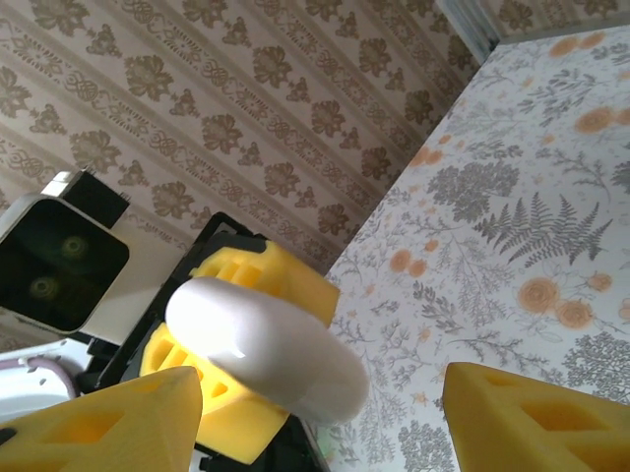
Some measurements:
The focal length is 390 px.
How far does the camera sit from the case at (267, 348)? Tell me briefly.
Roughly 0.082 meters.

What's the camera's distance to the spot at pixel (299, 439)? Tell me briefly.
It's roughly 0.503 meters from the lens.

How much distance separates the camera from the spot at pixel (362, 72)? Tell me briefly.
I'd estimate 0.707 meters.

